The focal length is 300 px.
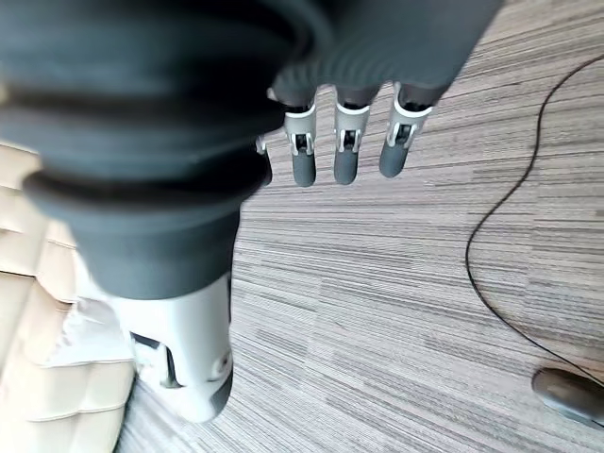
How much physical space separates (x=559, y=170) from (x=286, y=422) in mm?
839

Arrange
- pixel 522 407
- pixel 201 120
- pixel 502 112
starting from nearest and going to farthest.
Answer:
pixel 201 120, pixel 522 407, pixel 502 112

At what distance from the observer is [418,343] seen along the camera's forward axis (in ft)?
2.122

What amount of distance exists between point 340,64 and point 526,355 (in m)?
0.655

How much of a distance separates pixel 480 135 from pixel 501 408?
1.776 feet

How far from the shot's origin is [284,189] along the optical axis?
102.9cm

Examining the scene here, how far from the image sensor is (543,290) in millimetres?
533

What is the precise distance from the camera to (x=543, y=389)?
0.488 metres

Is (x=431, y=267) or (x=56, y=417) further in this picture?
(x=56, y=417)

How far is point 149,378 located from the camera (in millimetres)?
73

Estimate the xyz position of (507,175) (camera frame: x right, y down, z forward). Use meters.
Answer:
(0.443, -0.136, 0.606)

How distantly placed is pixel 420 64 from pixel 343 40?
0.027 m

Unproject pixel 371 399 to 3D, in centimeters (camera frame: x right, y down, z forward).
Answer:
(19.1, 35.7, 68.4)

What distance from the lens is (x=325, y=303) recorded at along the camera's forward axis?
81.9cm

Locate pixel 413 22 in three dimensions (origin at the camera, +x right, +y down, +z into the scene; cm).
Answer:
(2.9, -5.1, 6.9)

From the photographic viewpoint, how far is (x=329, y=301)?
2.655 ft

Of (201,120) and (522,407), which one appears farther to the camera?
(522,407)

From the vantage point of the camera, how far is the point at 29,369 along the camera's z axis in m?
1.108

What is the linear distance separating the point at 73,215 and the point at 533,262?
0.698 metres

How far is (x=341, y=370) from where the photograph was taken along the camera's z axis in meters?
0.747

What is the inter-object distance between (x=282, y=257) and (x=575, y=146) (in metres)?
0.718

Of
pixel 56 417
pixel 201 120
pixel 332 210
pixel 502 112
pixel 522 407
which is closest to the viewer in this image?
pixel 201 120
